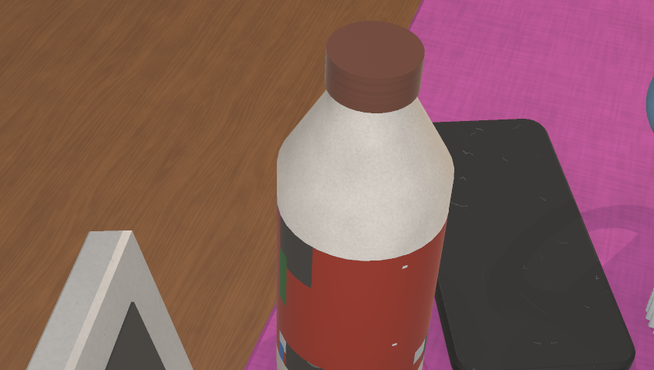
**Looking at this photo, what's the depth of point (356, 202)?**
0.314 meters.

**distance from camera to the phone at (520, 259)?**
Roughly 0.444 meters from the viewpoint.

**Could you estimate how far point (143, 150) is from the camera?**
Point (143, 150) sits about 1.571 meters away.

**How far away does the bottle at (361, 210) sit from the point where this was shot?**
It's roughly 0.315 meters from the lens.

